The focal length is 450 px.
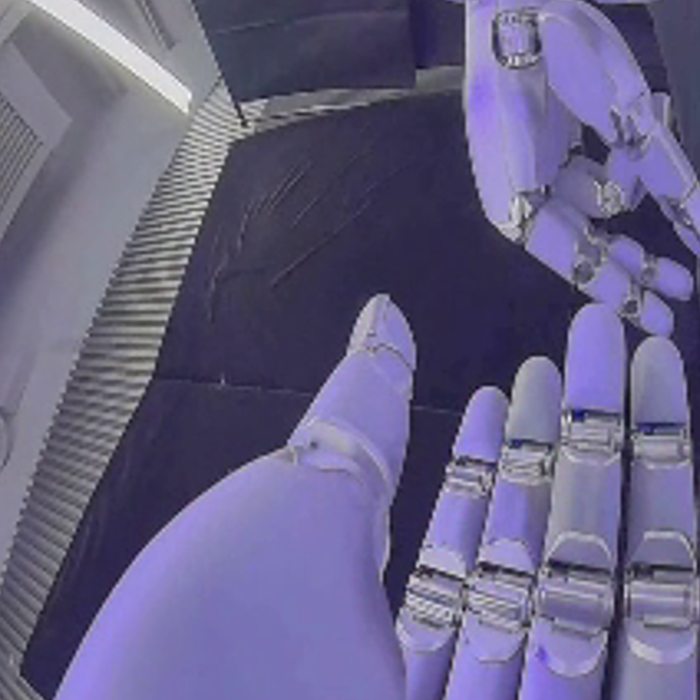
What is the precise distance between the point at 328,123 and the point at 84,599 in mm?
1273

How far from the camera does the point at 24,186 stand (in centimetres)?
191.3

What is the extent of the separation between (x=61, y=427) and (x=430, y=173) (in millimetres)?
1399

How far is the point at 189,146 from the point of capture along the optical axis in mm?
1884

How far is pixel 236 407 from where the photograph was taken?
107.0 cm

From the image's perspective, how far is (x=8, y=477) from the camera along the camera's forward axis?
145.1 cm

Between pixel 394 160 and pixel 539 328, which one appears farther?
pixel 394 160

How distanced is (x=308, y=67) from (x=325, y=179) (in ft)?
1.12

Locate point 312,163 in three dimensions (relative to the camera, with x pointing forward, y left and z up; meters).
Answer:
(1.298, 0.107, 0.437)

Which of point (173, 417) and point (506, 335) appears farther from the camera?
point (173, 417)

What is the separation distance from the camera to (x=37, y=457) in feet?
4.70

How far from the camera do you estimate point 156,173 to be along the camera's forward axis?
6.544 feet

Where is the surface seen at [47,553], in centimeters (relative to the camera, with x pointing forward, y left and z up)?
(119.6, 99.1, -47.3)

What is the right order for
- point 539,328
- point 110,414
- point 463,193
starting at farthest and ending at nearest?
point 110,414
point 463,193
point 539,328

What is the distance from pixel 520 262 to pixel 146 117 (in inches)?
81.97

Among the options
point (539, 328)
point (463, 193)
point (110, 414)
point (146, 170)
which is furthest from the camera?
point (146, 170)

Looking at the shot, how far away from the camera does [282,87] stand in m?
1.40

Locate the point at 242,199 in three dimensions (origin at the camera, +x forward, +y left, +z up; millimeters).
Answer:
(1370, 323, 379)

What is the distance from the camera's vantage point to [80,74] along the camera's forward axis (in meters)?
2.10

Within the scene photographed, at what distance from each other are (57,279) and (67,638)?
4.513 ft

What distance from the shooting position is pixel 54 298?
69.67 inches

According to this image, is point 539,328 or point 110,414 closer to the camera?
point 539,328

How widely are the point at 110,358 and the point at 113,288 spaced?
1.011ft
